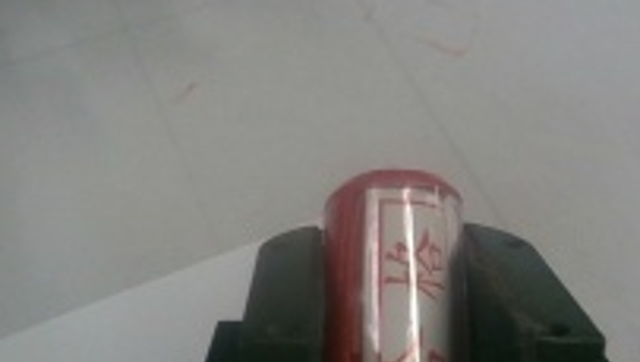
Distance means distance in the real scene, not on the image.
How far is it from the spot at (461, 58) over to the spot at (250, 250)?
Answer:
approx. 116 millimetres
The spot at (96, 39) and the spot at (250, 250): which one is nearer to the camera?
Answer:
the spot at (250, 250)
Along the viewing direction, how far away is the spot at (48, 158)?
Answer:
approx. 244 millimetres
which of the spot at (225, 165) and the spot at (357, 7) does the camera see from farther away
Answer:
the spot at (357, 7)
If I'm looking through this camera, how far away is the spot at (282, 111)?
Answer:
approx. 258 millimetres
